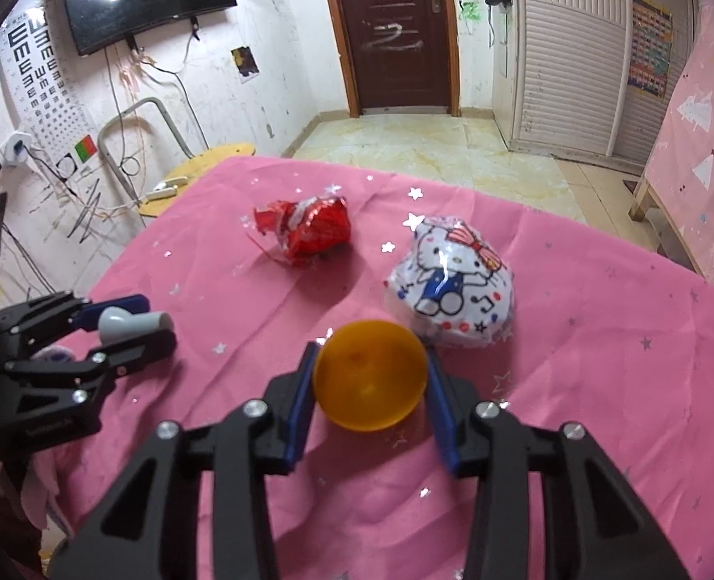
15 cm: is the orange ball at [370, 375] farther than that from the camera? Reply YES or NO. NO
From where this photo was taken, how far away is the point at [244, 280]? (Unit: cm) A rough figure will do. I'd say 18 cm.
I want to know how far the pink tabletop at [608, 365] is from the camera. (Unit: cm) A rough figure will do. About 11 cm from the camera.
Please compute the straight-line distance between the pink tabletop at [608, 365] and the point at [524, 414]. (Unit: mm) I'd say 56 mm.
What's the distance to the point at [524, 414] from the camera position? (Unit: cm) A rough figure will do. Roughly 11 cm from the viewpoint.
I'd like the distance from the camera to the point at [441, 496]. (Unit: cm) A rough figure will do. It's 9 cm away.
